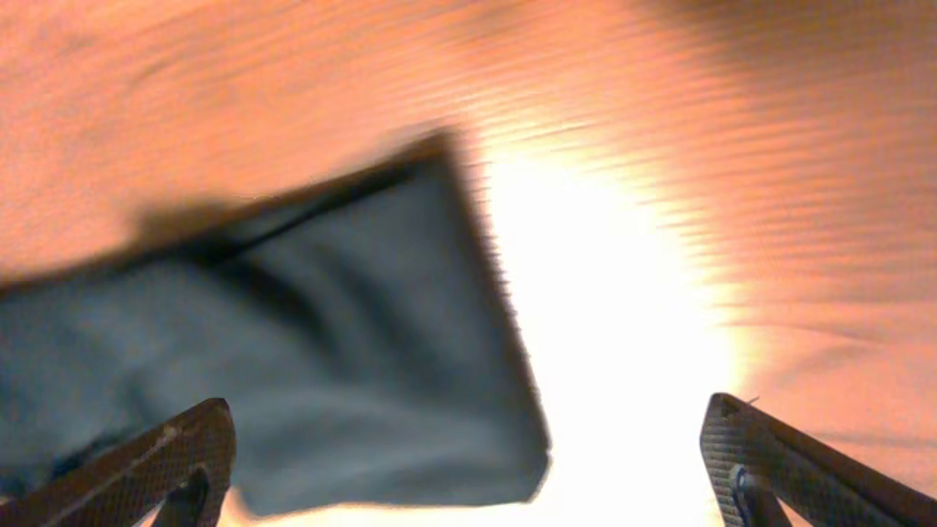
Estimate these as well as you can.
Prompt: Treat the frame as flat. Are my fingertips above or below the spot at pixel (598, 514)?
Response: Above

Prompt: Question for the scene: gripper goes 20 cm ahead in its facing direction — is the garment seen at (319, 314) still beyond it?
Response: No

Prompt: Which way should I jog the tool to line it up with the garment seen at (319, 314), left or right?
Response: Left

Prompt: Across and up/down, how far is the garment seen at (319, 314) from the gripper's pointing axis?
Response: Left by 6.6 cm, down by 3.9 cm

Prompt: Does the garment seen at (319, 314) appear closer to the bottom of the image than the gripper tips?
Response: No

